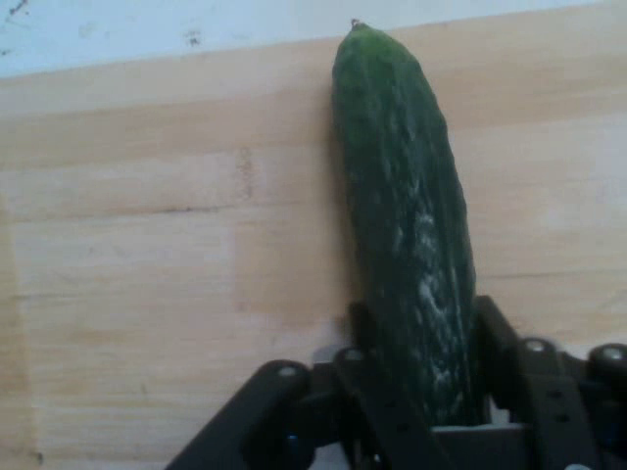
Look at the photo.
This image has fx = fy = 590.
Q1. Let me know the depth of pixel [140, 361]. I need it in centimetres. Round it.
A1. 21 centimetres

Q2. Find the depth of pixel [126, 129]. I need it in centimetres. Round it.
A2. 23 centimetres

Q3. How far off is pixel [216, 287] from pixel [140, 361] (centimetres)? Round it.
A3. 4 centimetres

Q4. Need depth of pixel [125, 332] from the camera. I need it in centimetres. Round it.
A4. 22 centimetres

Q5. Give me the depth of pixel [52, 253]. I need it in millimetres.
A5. 226 millimetres

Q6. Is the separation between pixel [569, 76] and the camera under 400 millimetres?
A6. Yes

